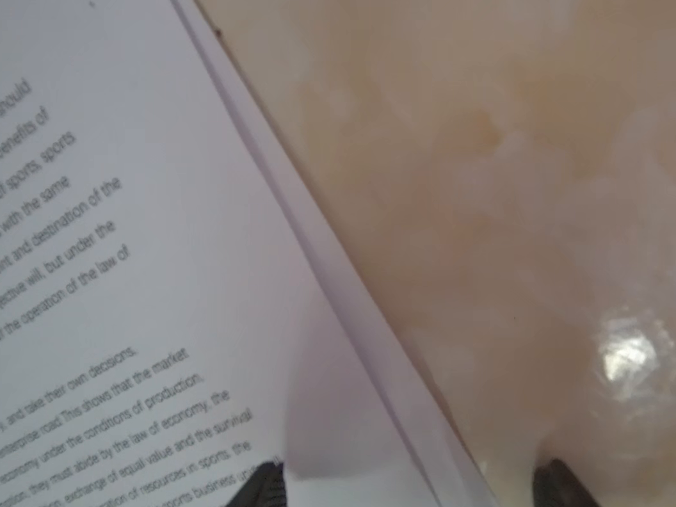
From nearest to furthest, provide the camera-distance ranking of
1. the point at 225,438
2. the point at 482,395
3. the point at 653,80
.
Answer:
1. the point at 653,80
2. the point at 482,395
3. the point at 225,438

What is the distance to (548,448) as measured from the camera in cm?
8.7

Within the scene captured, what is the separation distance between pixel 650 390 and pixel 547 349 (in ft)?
0.071

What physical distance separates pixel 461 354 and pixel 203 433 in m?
0.067

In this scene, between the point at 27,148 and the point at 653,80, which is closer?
the point at 653,80

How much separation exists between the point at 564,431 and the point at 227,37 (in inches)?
3.99

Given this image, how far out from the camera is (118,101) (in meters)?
0.098

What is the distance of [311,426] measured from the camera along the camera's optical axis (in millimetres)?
103

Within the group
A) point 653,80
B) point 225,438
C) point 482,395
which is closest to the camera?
point 653,80

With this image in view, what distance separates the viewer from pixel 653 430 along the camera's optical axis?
0.261 ft

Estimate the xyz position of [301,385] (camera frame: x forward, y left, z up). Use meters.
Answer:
(0.102, 0.007, -0.028)

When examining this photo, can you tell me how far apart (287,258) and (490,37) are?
0.187ft

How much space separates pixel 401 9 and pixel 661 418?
3.56 inches

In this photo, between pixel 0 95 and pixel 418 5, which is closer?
pixel 418 5

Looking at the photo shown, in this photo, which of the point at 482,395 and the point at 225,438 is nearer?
the point at 482,395

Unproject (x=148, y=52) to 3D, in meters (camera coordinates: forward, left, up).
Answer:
(0.093, 0.037, 0.038)

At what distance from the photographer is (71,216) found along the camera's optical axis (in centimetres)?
10.9

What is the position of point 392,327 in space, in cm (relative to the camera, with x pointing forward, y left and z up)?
(9.2, -1.2, -1.5)

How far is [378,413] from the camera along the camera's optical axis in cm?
9.8

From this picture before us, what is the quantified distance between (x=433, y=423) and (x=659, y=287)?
5.3cm

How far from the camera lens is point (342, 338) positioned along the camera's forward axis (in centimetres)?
9.6

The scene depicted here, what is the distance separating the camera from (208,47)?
0.089m

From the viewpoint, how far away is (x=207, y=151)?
9.4 cm
